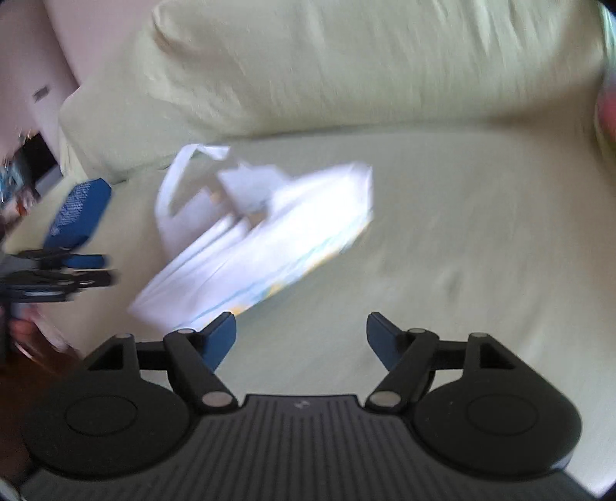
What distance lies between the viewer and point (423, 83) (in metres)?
0.412

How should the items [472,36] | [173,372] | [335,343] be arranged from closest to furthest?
[173,372] → [335,343] → [472,36]

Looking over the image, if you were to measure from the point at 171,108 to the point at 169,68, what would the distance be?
11.0cm

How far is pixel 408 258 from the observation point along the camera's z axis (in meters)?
0.261

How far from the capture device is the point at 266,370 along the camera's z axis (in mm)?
233

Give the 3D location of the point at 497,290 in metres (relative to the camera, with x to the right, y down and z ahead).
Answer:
(0.169, 0.032, 0.207)

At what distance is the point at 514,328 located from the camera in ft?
0.587

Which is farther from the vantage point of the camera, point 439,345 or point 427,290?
point 427,290

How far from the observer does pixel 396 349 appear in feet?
0.290

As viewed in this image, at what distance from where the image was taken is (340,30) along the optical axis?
39.6cm

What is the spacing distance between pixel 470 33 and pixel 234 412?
559mm

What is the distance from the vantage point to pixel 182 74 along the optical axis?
0.564 metres

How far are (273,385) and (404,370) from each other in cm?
17.6

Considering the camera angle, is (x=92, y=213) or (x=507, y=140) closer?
(x=507, y=140)

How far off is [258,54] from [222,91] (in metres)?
0.135

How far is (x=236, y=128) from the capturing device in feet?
2.073

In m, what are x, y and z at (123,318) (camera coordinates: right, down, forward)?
(-0.259, 0.095, 0.357)

